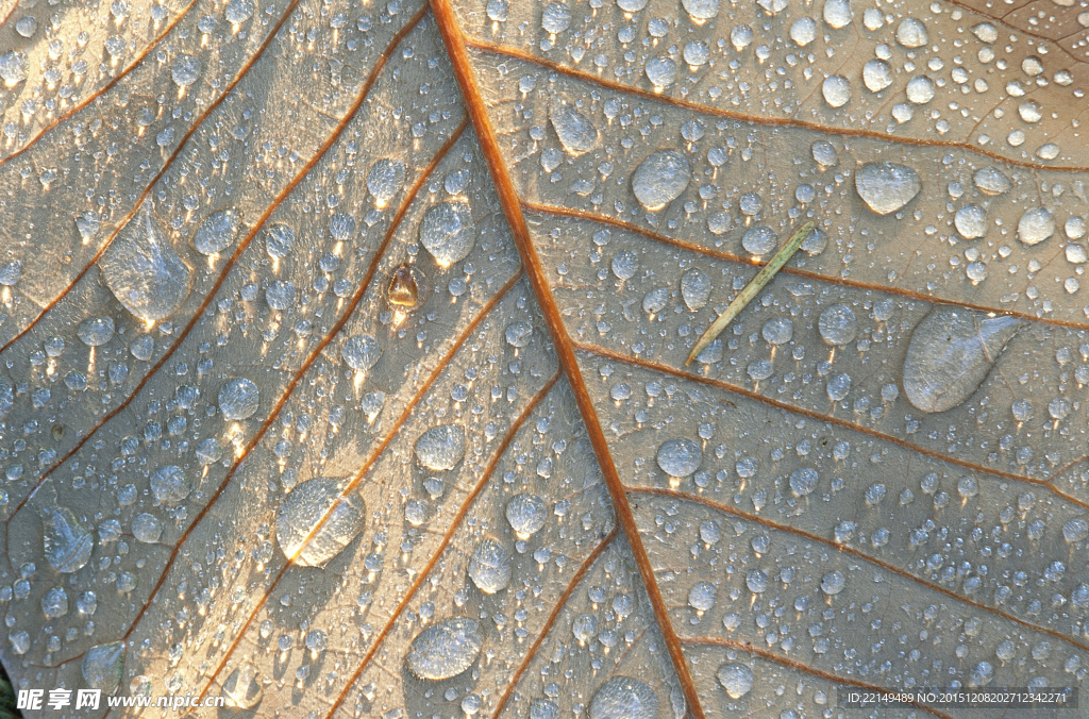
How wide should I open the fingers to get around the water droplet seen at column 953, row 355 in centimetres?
0.8 centimeters

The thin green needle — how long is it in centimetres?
1.7 centimeters

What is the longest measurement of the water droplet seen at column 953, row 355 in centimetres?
1.1 centimeters

